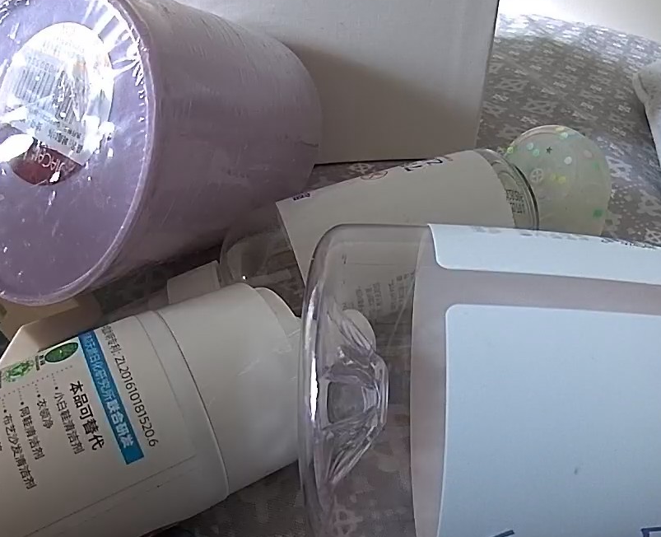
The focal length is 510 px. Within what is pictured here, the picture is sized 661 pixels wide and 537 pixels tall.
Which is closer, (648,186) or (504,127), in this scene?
(648,186)

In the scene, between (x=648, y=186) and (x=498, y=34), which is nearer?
(x=648, y=186)

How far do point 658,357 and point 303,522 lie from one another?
0.085 metres

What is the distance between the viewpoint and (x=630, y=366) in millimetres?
64

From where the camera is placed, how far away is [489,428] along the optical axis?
6.5 centimetres

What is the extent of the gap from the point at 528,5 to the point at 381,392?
4.571 feet

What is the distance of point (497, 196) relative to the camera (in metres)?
0.141

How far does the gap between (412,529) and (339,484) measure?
0.014 metres

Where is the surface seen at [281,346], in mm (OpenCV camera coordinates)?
(-10, 15, 100)

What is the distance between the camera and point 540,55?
417 mm

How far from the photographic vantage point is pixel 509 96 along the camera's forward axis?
1.038ft

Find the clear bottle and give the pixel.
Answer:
[614, 397]

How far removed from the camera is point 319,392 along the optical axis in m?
0.078

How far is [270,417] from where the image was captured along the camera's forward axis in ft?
0.316

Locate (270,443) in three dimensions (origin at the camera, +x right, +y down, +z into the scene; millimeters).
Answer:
(-13, 35, 97)

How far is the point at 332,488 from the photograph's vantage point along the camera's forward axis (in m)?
0.076

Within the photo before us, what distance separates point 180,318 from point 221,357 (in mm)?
13

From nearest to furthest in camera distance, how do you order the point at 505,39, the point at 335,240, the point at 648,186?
1. the point at 335,240
2. the point at 648,186
3. the point at 505,39
